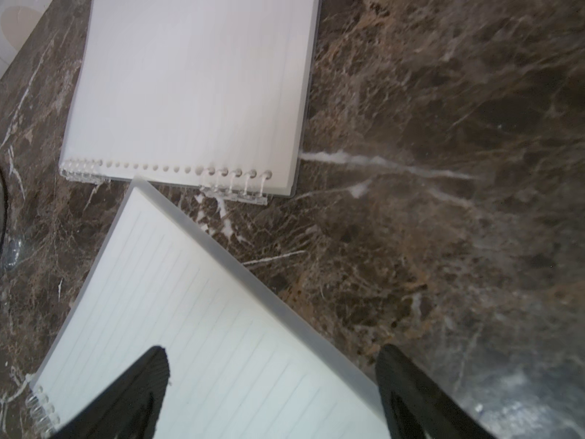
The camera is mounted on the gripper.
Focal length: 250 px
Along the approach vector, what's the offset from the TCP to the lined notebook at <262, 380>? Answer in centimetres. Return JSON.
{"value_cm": 1.9}
